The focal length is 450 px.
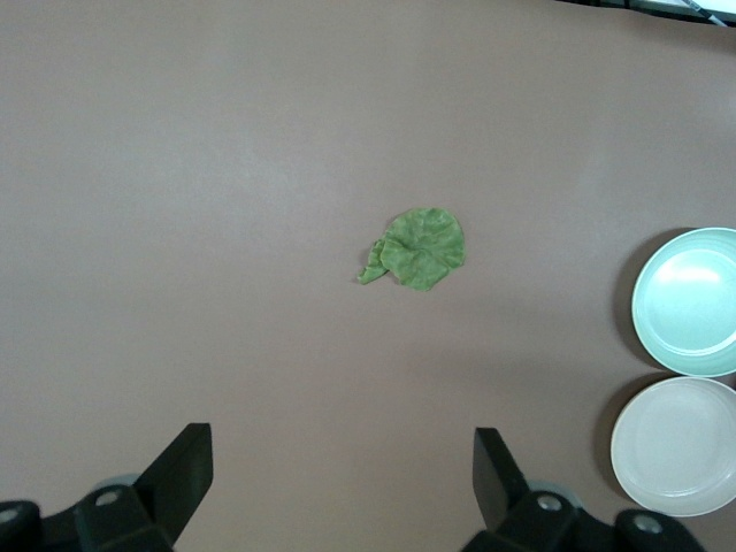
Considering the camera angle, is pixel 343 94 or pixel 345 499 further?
pixel 345 499

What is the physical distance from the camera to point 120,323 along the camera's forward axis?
630mm

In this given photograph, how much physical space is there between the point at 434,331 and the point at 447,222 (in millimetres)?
151

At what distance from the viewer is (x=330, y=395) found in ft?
2.07

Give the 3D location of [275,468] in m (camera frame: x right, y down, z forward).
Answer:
(-0.139, 0.272, 0.642)

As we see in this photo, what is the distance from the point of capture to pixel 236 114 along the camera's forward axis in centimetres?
60.0

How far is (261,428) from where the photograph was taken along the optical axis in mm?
637

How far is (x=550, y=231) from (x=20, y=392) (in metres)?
0.79

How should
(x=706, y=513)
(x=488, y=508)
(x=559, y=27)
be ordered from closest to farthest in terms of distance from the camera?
(x=488, y=508)
(x=559, y=27)
(x=706, y=513)

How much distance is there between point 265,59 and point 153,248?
0.987ft

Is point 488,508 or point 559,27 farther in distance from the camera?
point 559,27

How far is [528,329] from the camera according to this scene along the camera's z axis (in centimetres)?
61.4

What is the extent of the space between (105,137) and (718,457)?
95.1 cm

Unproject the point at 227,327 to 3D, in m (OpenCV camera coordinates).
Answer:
(-0.203, 0.065, 0.626)

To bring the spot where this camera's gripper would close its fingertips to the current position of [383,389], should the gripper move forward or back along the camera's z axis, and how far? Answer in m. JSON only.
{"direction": "forward", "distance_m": 0.463}

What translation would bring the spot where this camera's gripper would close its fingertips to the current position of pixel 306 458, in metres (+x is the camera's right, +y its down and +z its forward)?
(-0.083, 0.193, 0.475)

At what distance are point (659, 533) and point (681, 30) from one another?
703 mm

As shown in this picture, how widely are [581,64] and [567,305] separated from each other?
12.58 inches

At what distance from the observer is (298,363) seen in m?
0.63

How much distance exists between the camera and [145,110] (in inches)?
23.74

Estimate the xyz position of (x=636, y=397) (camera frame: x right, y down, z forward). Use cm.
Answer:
(35.3, 15.5, 58.9)

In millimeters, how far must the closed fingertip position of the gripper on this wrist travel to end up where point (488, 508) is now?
56

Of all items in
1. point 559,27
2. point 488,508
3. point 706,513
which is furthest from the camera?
point 706,513

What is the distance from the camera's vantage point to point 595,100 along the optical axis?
585 millimetres

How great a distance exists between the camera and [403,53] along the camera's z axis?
58.7cm

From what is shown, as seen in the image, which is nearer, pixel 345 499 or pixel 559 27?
pixel 559 27

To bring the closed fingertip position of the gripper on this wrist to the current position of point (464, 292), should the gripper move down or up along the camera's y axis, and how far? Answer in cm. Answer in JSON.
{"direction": "up", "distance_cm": 4.6}
